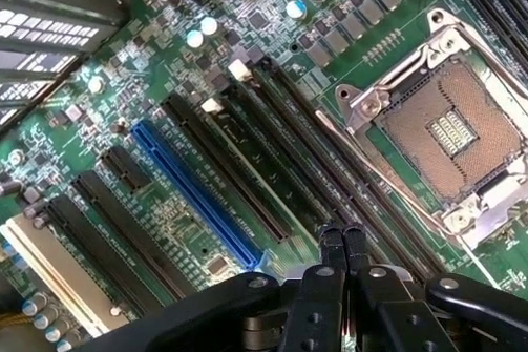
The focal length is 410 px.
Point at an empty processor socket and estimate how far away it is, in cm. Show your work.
Pixel: (453, 129)
Edge pixels: (415, 83), (489, 179)
Apparent size = sqrt((489 - 415)**2 + (179 - 83)**2) = 121 px
Physical size ~ 5.9 cm
Distance from the camera = focal length * physical size / apparent size = 410 * 5.9 / 121 = 20.0 cm
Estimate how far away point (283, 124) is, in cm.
19.9
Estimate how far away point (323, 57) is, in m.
0.193
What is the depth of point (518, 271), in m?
0.204
